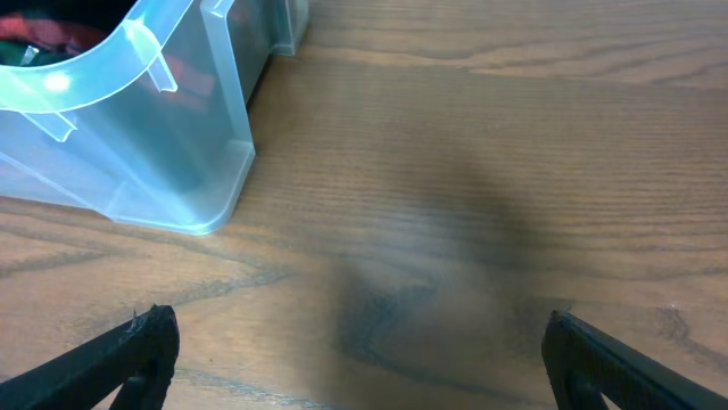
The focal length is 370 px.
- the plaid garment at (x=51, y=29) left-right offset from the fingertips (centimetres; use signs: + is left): +16.9
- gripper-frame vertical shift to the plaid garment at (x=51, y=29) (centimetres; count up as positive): +7.5
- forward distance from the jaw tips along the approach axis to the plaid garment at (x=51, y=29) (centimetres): 14.8
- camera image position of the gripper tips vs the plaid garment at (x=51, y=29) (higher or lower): lower
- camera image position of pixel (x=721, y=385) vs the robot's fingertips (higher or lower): lower
